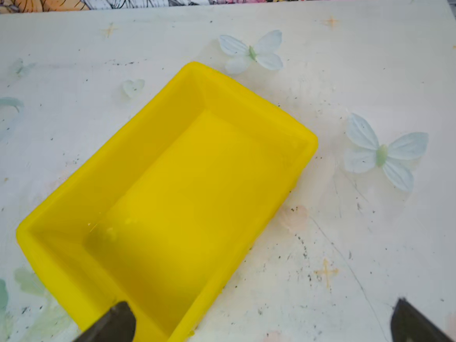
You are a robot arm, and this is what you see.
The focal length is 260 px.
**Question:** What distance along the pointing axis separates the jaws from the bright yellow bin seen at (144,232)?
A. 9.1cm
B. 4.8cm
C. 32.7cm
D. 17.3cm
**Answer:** D

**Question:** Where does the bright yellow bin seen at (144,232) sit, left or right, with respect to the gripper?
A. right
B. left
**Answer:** B

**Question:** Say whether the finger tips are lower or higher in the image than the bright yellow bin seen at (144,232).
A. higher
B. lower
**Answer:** B

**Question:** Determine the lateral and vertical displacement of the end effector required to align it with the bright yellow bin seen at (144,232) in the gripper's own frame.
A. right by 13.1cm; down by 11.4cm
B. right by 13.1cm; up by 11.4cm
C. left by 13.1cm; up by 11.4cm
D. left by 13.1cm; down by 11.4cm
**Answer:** D

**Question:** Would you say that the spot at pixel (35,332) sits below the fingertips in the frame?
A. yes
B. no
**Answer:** A

